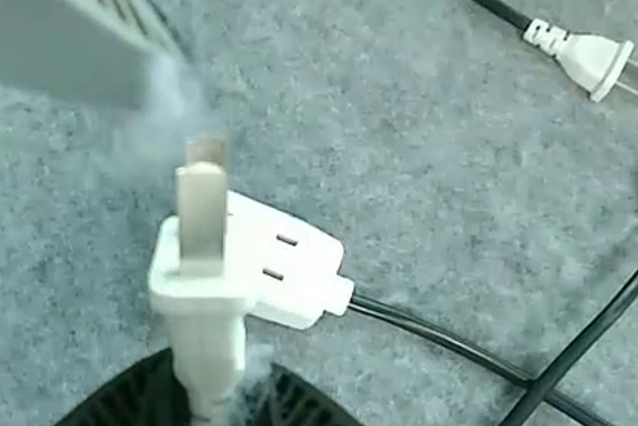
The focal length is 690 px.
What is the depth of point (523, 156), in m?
0.252
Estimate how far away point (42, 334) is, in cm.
20.8
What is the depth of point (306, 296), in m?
0.205
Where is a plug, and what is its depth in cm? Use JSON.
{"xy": [600, 63], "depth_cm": 26.0}
